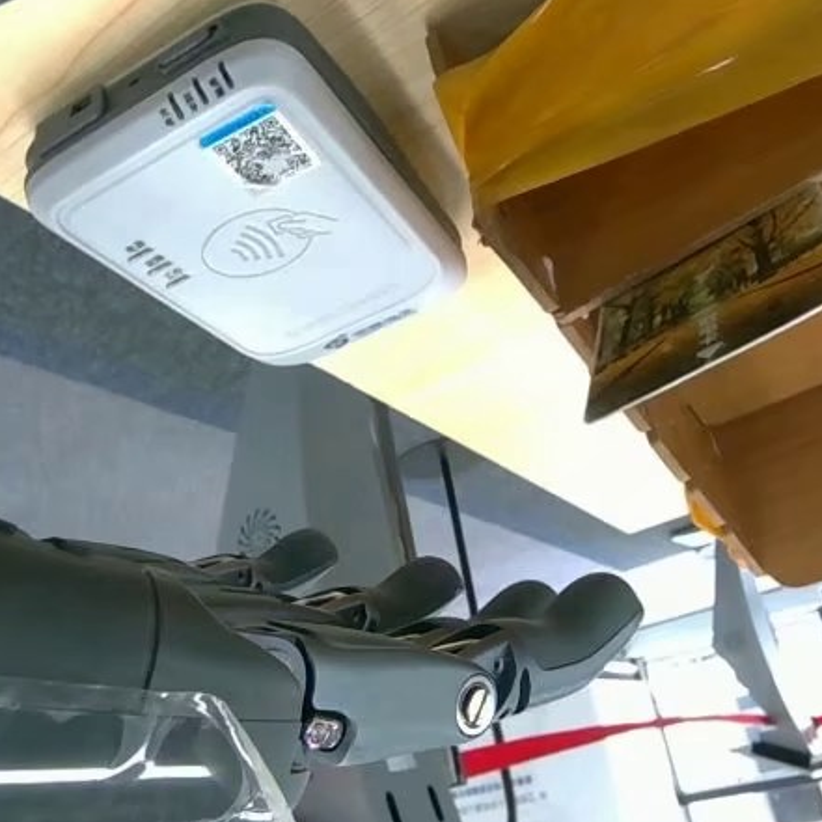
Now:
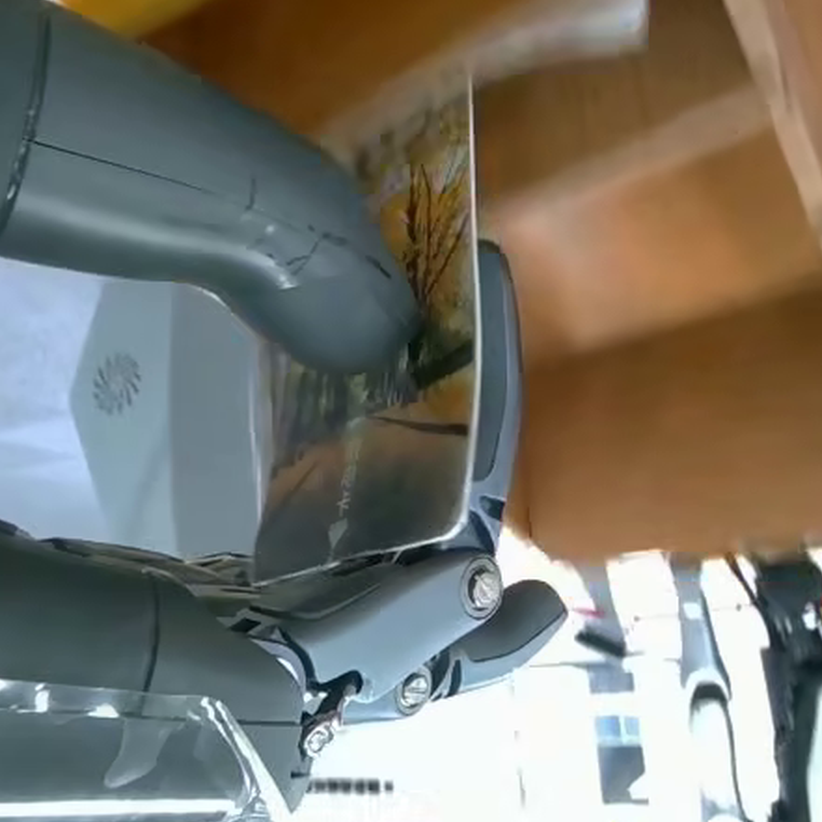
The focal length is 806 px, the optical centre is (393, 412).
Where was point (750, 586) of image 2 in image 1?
out of view
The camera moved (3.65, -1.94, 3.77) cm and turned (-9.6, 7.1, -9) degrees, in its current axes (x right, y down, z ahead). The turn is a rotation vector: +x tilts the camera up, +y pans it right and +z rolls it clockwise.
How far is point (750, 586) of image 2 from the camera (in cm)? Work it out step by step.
Same point in image 1: out of view, so can't triangulate
Depth ≈ 181.2 cm
